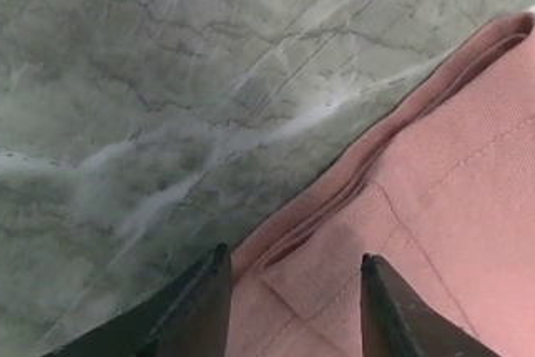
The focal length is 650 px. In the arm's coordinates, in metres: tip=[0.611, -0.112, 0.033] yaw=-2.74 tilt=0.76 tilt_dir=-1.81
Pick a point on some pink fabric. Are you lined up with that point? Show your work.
Pink fabric: pixel (476, 188)
Spot straight below the gripper: (276, 251)
Gap right in the image ≈ 0.059 m
Gap up in the image ≈ 0.009 m
Image right, in the arm's axes = (cos(yaw), sin(yaw)) = (cos(-2.74), sin(-2.74)) = (-0.920, -0.391)
Image up, in the arm's axes = (-sin(yaw), cos(yaw)) = (0.391, -0.920)
Move = gap right × image right + gap up × image up = 0.059 × (-0.920, -0.391) + 0.009 × (0.391, -0.920) = (-0.051, -0.031) m
Target = tip + move = (0.611, -0.112) + (-0.051, -0.031) = (0.560, -0.143) m
Distance to move = √((-0.051)² + (-0.031)²) = 0.060 m
Lined up (within 0.02 m)? 0.060 ≥ 0.02, so no
